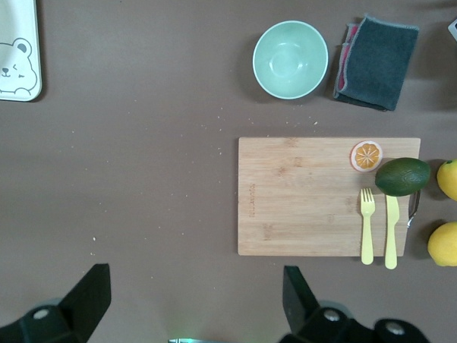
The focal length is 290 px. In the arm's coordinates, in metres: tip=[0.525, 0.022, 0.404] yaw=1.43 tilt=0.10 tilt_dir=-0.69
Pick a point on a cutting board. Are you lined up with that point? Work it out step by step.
Cutting board: pixel (298, 208)
Spot straight below the gripper: (222, 154)
Gap right in the picture ≈ 0.146 m
Gap up in the picture ≈ -0.104 m
Picture right, in the arm's axes = (cos(yaw), sin(yaw)) = (cos(1.43), sin(1.43)) = (0.140, 0.990)
Picture up, in the arm's axes = (-sin(yaw), cos(yaw)) = (-0.990, 0.140)
Move = gap right × picture right + gap up × picture up = 0.146 × (0.140, 0.990) + (-0.104) × (-0.990, 0.140) = (0.123, 0.130) m
Target = tip + move = (0.525, 0.022) + (0.123, 0.130) = (0.648, 0.152) m
Distance to move = √(0.123² + 0.130²) = 0.179 m
Lined up (within 0.02 m)? 0.179 ≥ 0.02, so no
